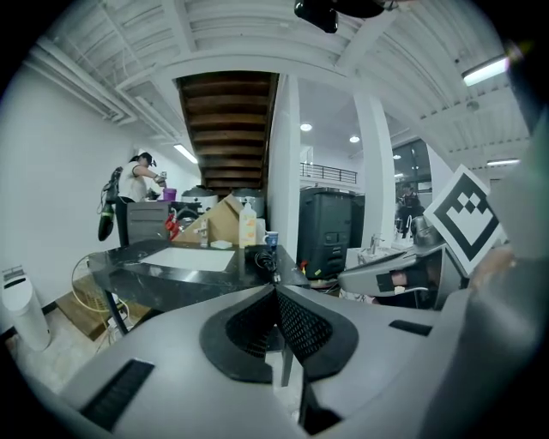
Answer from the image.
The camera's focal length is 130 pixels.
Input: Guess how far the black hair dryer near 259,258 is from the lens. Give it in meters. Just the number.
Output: 0.486
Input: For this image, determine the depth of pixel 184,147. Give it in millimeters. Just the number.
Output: 2579
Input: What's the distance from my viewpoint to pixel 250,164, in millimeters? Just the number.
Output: 2325
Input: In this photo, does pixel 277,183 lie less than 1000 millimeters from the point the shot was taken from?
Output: no
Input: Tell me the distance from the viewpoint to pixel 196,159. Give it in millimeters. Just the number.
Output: 2070
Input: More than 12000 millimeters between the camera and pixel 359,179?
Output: no
